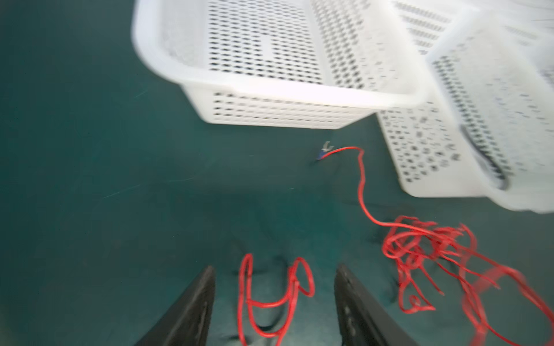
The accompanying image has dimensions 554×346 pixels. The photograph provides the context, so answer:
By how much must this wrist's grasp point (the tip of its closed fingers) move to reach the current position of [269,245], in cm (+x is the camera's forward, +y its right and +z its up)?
(10.7, -0.4, -2.6)

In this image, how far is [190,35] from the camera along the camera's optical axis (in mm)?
223

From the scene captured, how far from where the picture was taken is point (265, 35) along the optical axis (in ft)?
1.031

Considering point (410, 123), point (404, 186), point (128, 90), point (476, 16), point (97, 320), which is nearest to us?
point (97, 320)

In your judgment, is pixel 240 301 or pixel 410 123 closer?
pixel 240 301

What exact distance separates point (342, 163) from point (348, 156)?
0.015m

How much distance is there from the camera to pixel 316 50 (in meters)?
0.333

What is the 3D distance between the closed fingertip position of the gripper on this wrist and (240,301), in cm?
10.5

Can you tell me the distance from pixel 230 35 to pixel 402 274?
0.376 meters

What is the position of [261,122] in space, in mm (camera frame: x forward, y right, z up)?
(234, -15, 49)

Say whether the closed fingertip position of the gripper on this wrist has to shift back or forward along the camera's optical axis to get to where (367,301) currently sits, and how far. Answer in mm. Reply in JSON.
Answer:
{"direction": "back", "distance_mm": 26}

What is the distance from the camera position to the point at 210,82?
0.127 meters

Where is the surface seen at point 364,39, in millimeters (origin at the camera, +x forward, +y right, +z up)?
(262, 122, 159)

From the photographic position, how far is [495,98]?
13.02 inches

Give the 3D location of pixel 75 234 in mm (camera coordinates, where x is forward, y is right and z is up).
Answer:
(162, -165, -54)

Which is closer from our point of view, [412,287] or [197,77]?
[197,77]

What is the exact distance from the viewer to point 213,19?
0.295 meters

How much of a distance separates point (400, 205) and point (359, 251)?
0.310 feet

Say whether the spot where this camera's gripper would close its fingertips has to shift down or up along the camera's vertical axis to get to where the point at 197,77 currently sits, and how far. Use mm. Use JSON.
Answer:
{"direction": "up", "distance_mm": 104}

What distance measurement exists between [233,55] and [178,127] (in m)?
0.132

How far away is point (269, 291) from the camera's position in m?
0.185

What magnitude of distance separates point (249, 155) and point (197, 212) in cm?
8.1

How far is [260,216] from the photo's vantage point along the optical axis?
0.210 metres

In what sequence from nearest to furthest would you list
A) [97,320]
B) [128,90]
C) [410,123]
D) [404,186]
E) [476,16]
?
[97,320] → [128,90] → [410,123] → [404,186] → [476,16]

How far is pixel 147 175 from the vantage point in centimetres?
19.4

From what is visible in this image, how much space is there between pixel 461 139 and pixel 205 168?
9.86 inches

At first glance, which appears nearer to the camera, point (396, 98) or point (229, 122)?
point (396, 98)
